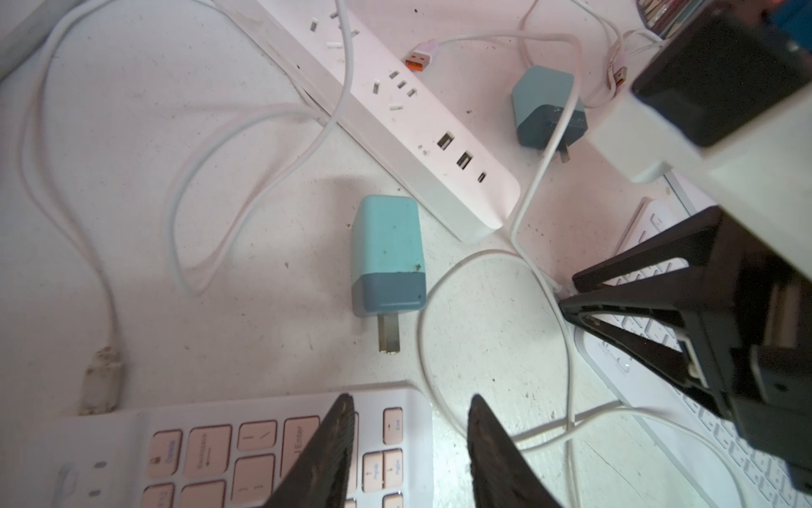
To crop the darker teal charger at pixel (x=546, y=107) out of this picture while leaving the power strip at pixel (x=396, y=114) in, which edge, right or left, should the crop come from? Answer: Right
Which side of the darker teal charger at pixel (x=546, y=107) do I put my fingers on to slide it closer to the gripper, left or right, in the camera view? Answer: Right
